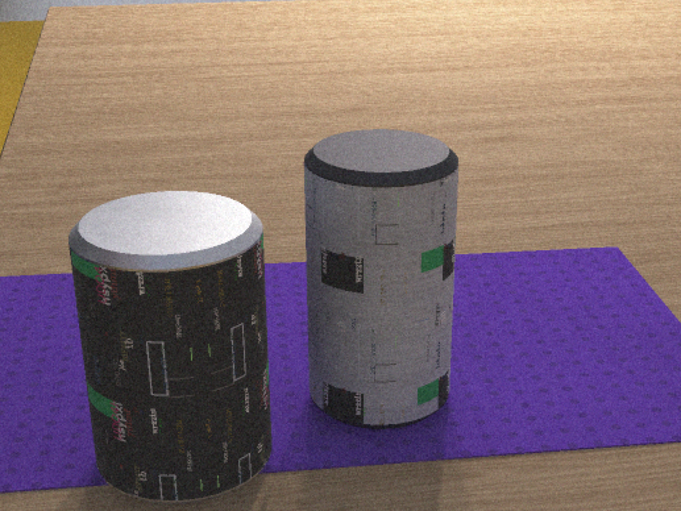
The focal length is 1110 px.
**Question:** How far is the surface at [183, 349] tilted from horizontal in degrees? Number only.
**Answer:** 90

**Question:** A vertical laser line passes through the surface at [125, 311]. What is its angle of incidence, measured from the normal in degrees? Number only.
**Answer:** 90

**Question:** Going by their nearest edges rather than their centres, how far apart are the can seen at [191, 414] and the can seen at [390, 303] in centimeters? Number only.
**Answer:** 3

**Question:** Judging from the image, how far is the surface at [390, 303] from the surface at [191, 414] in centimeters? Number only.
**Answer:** 10

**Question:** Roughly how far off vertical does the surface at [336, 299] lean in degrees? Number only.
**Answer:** 0

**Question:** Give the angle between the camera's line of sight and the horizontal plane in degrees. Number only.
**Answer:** 24

